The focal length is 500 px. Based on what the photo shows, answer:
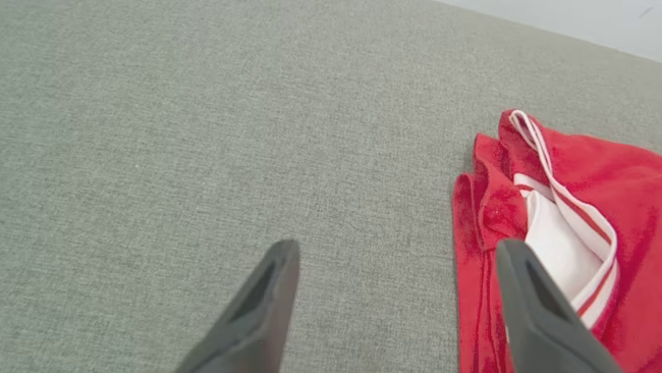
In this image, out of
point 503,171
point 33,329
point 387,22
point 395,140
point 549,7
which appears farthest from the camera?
point 549,7

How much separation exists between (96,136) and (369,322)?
0.159 m

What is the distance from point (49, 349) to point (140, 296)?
0.034 m

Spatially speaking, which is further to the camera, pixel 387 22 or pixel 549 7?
pixel 549 7

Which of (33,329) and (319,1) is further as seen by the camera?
(319,1)

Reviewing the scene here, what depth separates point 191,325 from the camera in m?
0.195

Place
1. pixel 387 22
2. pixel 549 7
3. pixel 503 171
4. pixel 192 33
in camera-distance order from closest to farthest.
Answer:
1. pixel 503 171
2. pixel 192 33
3. pixel 387 22
4. pixel 549 7

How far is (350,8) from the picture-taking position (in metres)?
0.396

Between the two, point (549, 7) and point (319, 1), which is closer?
point (319, 1)

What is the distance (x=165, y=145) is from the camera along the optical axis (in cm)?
25.3

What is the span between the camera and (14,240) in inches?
8.31

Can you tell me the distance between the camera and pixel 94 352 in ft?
0.611

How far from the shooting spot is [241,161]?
250mm

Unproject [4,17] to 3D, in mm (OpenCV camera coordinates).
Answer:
(-203, -105, 330)

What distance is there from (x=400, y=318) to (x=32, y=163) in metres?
0.178

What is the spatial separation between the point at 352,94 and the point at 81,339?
0.618ft

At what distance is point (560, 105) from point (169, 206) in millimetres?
257

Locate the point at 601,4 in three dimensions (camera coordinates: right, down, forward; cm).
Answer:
(34.5, -23.4, 60.4)

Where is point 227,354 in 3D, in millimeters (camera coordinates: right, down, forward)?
(-16, 26, 78)

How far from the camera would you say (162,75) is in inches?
11.49

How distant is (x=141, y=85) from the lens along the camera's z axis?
0.284 meters

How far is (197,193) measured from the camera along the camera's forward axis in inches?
9.24

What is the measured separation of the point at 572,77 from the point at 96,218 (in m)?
0.335
